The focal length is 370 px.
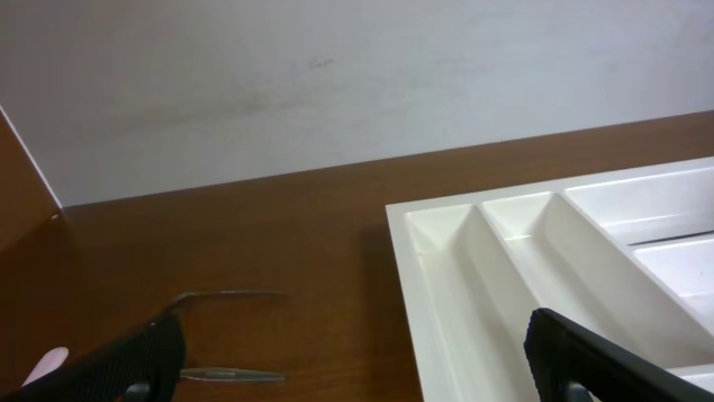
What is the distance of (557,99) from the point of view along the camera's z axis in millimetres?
578

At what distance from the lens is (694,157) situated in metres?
0.476

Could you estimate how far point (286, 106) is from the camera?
57.4 centimetres

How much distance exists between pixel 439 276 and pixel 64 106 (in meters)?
0.616

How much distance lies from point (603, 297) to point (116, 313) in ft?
1.515

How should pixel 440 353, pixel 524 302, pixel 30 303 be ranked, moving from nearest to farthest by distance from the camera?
pixel 440 353 → pixel 524 302 → pixel 30 303

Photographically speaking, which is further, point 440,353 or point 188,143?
point 188,143

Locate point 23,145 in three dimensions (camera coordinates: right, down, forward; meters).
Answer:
(-0.542, -0.089, 0.588)

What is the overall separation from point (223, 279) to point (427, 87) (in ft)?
1.321

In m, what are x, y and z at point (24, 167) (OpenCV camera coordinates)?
(-0.539, -0.055, 0.586)

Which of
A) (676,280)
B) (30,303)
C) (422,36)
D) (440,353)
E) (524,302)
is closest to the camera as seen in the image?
(440,353)

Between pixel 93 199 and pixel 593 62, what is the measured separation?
0.854 metres

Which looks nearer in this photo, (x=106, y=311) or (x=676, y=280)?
(x=676, y=280)

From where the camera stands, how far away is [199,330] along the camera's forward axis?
34.1cm

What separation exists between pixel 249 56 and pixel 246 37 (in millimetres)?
26

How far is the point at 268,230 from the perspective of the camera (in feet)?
1.569

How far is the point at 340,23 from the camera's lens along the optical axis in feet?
1.711

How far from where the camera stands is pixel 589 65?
1.822 feet

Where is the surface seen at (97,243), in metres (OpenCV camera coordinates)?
(-0.368, 0.061, 0.513)

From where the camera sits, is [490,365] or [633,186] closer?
[490,365]

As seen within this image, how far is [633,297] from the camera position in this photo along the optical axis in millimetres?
262

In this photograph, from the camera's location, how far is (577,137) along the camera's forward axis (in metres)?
0.580

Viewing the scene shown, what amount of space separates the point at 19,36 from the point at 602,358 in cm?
74.7
